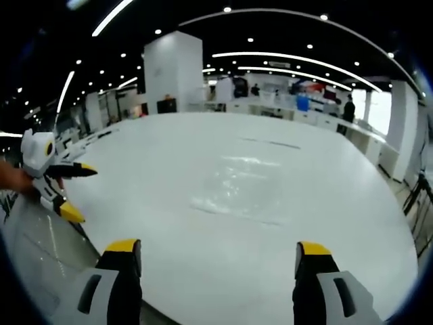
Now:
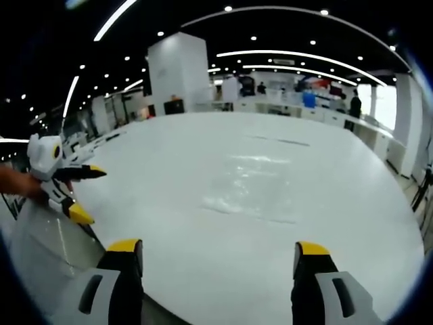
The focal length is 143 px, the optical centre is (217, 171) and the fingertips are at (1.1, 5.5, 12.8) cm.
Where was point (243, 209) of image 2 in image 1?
[231, 210]
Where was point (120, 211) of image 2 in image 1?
[111, 210]
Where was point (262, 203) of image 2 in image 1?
[251, 204]
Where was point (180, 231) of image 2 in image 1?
[170, 232]
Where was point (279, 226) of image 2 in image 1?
[268, 228]
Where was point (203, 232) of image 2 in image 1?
[192, 233]
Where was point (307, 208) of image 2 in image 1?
[297, 210]
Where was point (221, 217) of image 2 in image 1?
[211, 218]
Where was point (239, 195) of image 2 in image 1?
[227, 196]
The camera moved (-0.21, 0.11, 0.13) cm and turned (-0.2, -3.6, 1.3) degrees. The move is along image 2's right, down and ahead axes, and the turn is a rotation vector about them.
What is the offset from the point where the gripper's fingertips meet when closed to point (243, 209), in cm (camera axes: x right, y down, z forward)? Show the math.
In image 1: (231, 210)
Lens distortion: small
With the camera's turn undone = (231, 210) rotated by (0.2, 3.6, -1.3) degrees = (241, 209)
Disparity in x = 241 − 243 = -2 px, too small to triangulate
Estimated depth ≈ 23.4 cm
Right of the camera ≈ 4.4 cm
Down from the camera ≈ 6.4 cm
From the fingertips = (right, down, depth) − fingertips = (4.4, 6.4, 23.4) − (1.1, 5.5, 12.8) = (3.3, 0.9, 10.6) cm
Would the fingertips close on that exact spot? no
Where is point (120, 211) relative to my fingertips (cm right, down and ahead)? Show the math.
In image 1: (111, 210)
Lens distortion: too large to triangulate
Estimated depth ≈ 23.2 cm
Right of the camera ≈ -19.4 cm
Down from the camera ≈ 8.0 cm
From the fingertips = (right, down, depth) − fingertips = (-19.4, 8.0, 23.2) − (1.1, 5.5, 12.8) = (-20.5, 2.5, 10.4) cm
Would the fingertips close on that exact spot? no
